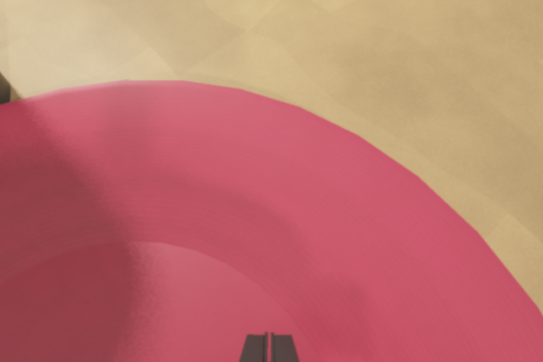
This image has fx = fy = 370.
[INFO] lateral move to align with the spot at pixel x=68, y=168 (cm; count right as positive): -7
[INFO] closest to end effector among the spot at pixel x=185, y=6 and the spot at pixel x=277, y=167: spot at pixel x=277, y=167
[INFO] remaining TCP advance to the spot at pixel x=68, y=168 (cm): 4
